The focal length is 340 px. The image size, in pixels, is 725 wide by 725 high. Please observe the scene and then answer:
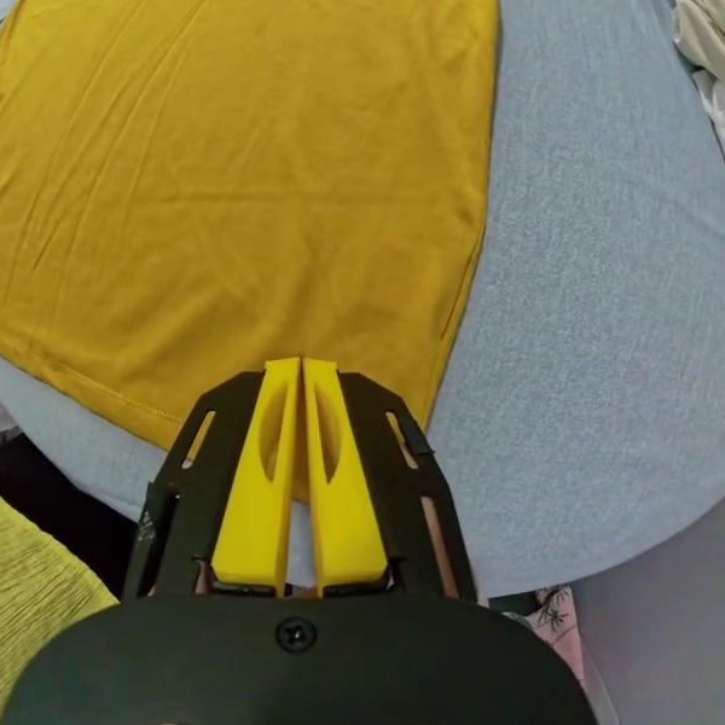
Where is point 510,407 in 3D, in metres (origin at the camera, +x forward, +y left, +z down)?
(0.238, -0.110, 0.032)

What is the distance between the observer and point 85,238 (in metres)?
0.218

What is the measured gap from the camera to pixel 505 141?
0.212 metres

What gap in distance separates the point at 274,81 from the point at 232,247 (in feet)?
0.457

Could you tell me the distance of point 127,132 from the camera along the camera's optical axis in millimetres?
206

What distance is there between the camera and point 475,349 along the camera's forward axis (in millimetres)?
233

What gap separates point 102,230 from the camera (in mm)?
217

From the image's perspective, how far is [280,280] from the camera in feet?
0.736

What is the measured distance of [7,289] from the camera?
8.77 inches

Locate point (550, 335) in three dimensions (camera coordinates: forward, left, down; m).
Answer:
(0.231, -0.139, -0.021)

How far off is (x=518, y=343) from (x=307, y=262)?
0.522ft

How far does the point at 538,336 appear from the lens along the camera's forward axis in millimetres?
231

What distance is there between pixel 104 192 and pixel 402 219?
251mm

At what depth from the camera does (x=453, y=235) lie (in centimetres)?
21.9

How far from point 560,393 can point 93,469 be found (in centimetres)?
41.8

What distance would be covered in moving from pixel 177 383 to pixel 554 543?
0.351m

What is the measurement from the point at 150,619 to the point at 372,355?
0.664 ft

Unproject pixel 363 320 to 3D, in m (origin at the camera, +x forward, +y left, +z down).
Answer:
(0.228, -0.001, -0.028)
